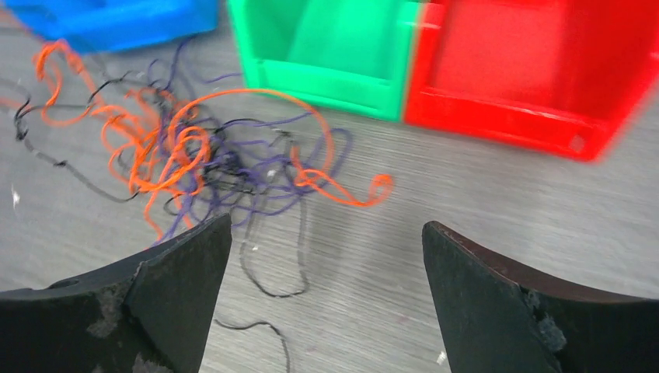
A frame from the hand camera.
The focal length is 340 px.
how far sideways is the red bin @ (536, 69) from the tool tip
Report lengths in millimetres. right by 150 mm
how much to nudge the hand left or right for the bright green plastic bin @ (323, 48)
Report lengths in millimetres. left by 4 mm
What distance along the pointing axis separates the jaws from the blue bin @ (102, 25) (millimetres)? ~193 mm
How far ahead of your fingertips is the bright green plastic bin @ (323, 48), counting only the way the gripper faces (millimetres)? ~185 mm
